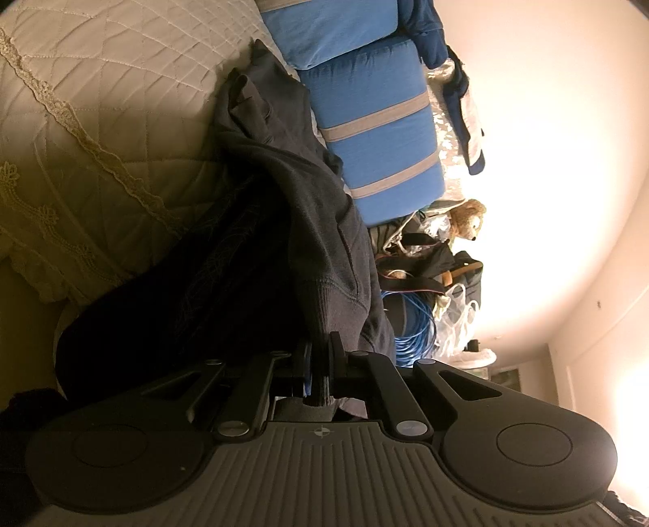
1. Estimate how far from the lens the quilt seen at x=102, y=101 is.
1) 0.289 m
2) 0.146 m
2)
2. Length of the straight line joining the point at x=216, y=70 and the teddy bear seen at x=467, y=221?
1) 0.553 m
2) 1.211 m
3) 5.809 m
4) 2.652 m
2)
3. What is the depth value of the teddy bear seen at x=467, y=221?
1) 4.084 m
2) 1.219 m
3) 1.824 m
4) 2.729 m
2)
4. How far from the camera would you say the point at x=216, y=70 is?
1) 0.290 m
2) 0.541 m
1)
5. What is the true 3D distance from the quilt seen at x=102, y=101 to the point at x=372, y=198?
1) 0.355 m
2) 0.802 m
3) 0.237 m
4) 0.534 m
2)
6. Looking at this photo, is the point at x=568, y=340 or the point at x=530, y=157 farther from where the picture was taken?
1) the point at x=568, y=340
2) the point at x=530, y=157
1)
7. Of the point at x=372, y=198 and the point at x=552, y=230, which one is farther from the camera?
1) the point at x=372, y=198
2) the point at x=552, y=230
2)
